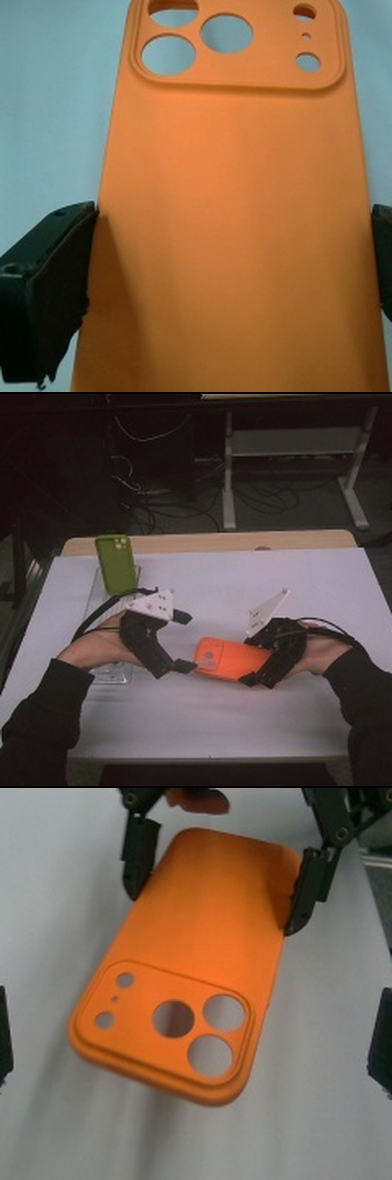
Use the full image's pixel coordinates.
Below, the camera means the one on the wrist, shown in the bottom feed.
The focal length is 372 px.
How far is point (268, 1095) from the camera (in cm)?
21.1
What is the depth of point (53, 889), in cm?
29.4
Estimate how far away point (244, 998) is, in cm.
15.4
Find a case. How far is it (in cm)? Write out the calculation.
Pixel: (197, 967)
Edge pixels: (118, 934), (273, 985)
Size in pixels = √((273 - 118)² + (985 - 934)²) = 163 px
Actual size ≈ 7.4 cm
Distance = focal length × actual size / size in pixels = 372 × 7.4 / 163 = 16.9 cm
